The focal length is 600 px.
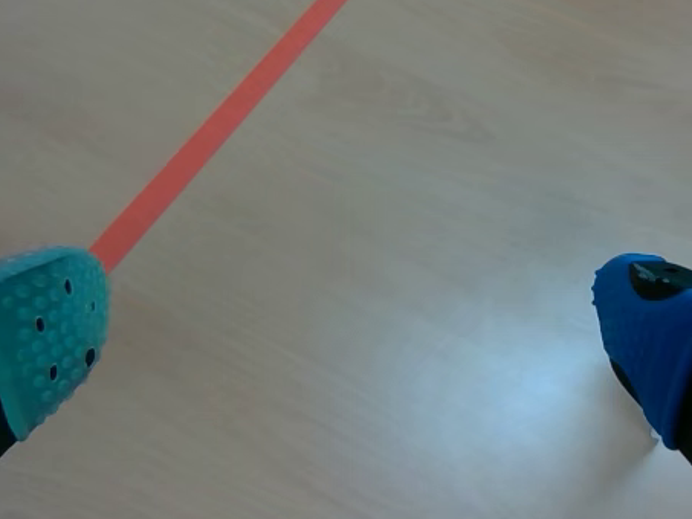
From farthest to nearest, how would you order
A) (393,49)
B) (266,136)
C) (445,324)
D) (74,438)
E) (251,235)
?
(393,49), (266,136), (251,235), (445,324), (74,438)

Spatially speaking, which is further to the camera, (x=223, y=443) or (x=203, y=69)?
(x=203, y=69)

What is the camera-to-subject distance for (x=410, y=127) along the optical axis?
0.407 meters

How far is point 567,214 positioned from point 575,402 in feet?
0.411

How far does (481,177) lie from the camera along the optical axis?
38.8cm

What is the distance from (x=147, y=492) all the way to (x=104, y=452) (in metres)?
0.029

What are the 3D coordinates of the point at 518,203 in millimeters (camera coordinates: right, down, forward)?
(112, -36, 378)

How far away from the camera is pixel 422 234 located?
0.364 metres

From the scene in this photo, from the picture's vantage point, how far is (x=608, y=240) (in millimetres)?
367

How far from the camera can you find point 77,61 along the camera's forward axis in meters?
0.423

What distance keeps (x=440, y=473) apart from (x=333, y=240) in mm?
146

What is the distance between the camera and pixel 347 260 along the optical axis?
1.159ft

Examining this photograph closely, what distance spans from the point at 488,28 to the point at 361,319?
27.2 cm

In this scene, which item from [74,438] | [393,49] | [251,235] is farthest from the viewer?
[393,49]

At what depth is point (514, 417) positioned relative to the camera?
309mm

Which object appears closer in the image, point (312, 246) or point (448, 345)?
point (448, 345)

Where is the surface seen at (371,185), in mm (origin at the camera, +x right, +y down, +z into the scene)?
(17, -47, 381)

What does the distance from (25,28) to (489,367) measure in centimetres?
39.1

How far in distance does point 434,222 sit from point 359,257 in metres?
0.053

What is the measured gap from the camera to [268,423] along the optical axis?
1.001 ft

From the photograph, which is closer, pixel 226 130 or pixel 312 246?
pixel 312 246

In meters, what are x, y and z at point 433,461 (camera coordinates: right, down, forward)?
(0.044, 0.102, 0.297)

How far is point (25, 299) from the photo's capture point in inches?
3.85
